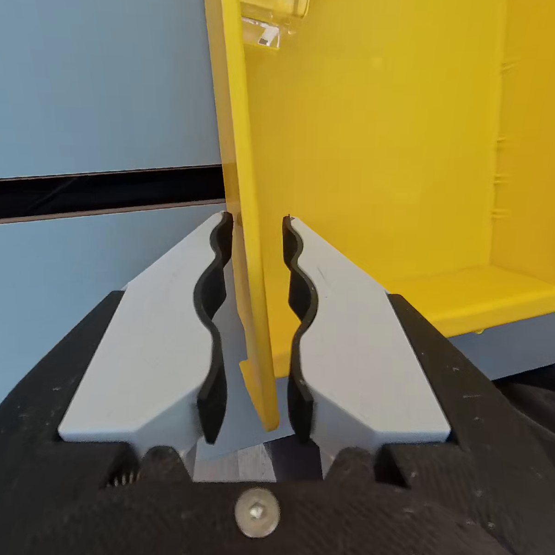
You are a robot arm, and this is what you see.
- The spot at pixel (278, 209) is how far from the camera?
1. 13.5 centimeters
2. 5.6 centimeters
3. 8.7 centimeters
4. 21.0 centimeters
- 4
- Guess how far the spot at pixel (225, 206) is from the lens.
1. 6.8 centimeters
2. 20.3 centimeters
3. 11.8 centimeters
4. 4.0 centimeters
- 2
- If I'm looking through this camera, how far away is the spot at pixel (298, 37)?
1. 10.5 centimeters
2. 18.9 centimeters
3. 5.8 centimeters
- 2
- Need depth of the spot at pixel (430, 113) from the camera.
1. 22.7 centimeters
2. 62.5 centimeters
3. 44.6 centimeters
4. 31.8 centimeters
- 1
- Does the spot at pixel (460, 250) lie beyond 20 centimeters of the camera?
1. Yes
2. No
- 1
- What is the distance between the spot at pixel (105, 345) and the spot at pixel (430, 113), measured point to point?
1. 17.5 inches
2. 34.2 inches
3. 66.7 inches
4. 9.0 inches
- 4
